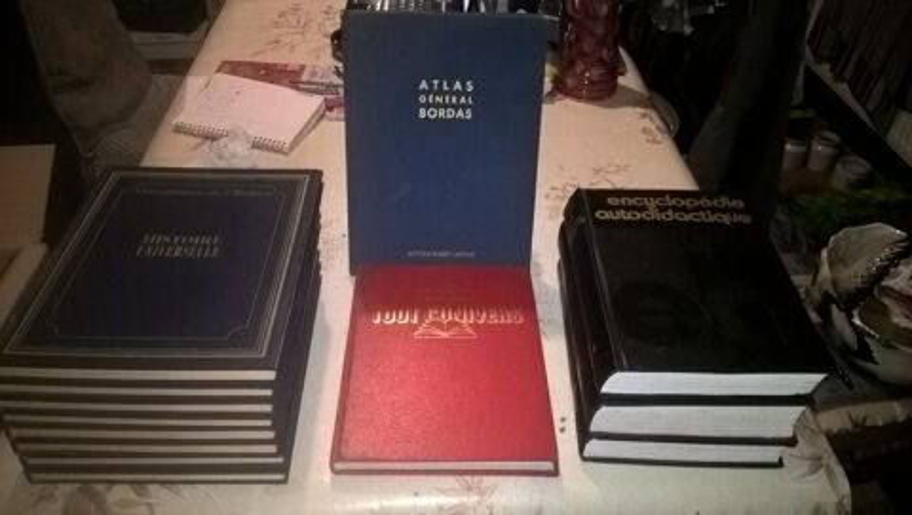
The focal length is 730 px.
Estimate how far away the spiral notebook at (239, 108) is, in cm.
120.4
